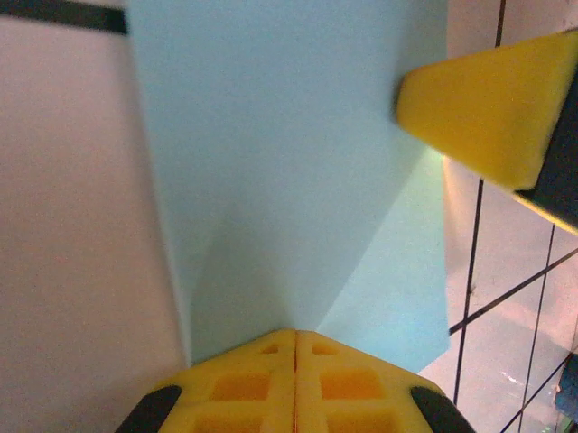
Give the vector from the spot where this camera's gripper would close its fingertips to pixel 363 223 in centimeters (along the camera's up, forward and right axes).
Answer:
(3.3, 1.0, 2.1)

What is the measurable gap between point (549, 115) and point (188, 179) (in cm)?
7.7

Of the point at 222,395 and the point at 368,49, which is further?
the point at 368,49

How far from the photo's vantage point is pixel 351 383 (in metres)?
0.072

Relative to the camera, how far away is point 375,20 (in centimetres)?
9.1

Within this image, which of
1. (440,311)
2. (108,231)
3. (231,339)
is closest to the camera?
(108,231)

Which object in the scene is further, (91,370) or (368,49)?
(368,49)

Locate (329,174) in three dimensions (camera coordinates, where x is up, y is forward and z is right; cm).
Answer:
(1.1, 9.2, 1.1)

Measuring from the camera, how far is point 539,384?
0.254m

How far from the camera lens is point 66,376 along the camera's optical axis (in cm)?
6.3

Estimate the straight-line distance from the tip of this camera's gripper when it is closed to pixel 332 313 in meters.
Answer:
0.017

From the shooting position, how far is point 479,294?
0.533ft

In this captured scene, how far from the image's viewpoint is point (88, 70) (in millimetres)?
56

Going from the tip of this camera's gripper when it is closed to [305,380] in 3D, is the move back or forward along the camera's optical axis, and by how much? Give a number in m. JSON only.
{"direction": "back", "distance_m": 0.027}

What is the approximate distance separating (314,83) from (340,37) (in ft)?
0.045

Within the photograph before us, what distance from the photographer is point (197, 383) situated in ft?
0.215

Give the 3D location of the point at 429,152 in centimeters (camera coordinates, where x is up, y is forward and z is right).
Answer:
(2.2, 11.7, 4.7)

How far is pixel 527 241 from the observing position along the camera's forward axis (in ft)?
0.616

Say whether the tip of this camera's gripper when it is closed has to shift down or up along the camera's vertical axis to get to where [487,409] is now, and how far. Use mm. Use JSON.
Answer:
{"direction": "down", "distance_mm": 72}

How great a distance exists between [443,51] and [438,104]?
0.033 m

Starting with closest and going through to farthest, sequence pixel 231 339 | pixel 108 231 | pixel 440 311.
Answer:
pixel 108 231 < pixel 231 339 < pixel 440 311

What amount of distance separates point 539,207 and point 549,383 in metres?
0.263

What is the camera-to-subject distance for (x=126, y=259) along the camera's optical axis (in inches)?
2.58

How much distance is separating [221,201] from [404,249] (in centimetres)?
7.0

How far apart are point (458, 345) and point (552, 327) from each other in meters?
0.141

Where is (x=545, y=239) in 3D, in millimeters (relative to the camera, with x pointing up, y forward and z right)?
(-12, 205, 149)
